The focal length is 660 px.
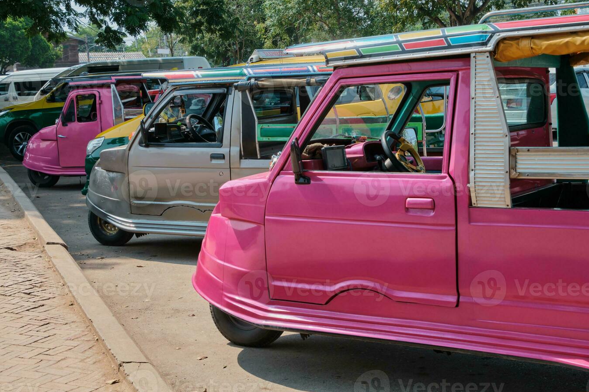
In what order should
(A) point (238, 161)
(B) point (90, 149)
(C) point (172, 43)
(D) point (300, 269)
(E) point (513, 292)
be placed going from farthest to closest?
(C) point (172, 43), (B) point (90, 149), (A) point (238, 161), (D) point (300, 269), (E) point (513, 292)

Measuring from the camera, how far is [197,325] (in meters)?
5.45

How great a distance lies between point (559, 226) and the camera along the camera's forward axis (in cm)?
330

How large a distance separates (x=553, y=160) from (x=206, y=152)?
4469mm

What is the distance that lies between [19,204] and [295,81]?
6098 millimetres

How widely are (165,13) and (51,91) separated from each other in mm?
4317

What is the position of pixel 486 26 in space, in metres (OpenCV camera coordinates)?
(1.03, -0.91, 3.54)

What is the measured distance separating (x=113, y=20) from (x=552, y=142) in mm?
16672

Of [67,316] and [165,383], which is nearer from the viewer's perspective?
[165,383]

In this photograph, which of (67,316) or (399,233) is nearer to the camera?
(399,233)

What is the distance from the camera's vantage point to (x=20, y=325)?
5.20 metres

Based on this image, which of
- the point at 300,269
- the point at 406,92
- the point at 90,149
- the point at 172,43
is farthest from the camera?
the point at 172,43

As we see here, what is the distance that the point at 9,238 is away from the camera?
8.35 metres

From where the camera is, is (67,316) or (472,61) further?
(67,316)

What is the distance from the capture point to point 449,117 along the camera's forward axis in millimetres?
3668

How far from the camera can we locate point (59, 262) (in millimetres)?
6942

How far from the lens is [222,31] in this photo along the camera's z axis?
2689 cm

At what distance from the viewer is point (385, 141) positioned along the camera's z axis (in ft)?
14.0

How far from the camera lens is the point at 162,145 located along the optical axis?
7.46 meters

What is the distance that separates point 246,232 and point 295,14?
2922 cm

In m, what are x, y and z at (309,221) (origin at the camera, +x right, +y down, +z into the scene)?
(0.09, 0.15, 4.03)

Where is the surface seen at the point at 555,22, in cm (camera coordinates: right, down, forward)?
(131, -88, 333)

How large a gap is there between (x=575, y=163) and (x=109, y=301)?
442cm
